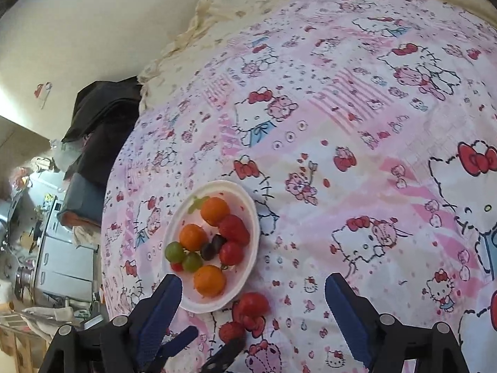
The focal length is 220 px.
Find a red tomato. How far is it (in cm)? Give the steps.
Location: (253, 304)
Opposite edges: (238, 304), (269, 304)
Size in the image = 269 - 238 = 31 px
Actual size ~ 3.4 cm
Distance from the camera = focal length * actual size / size in the image = 220 * 3.4 / 31 = 24.1 cm
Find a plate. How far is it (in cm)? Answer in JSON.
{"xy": [241, 205], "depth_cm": 30.5}
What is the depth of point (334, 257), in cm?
19.8
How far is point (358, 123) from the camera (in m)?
0.213
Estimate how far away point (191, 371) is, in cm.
24.8
